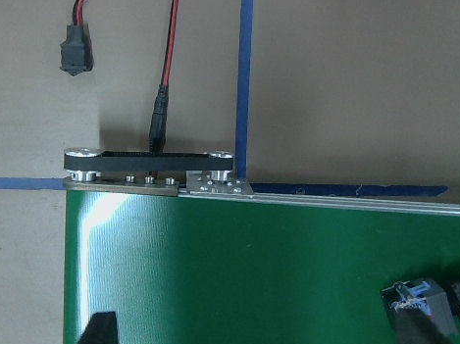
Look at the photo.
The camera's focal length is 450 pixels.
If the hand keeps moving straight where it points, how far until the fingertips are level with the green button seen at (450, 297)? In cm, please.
Something like 16.4cm.
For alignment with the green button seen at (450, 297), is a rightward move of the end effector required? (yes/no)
yes
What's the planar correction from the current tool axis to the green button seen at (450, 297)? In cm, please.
You'd move 15.5cm right and 6.4cm down.
